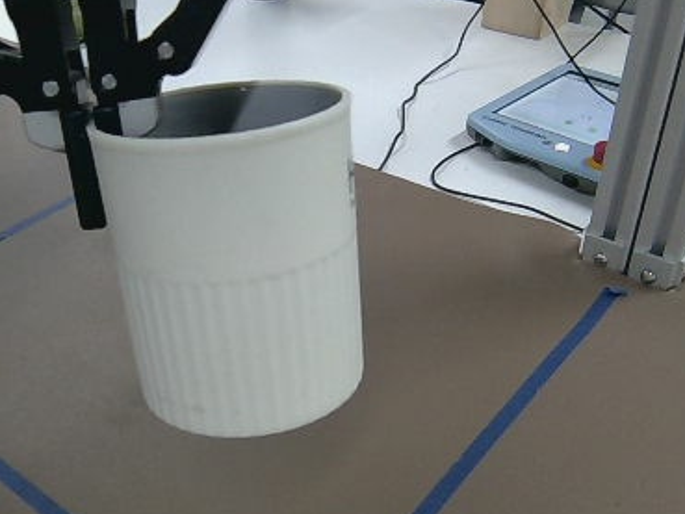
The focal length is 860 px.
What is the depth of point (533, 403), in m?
0.50
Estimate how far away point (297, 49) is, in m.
1.23
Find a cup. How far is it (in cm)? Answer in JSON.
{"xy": [231, 205], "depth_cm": 28.2}
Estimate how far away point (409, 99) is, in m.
1.08
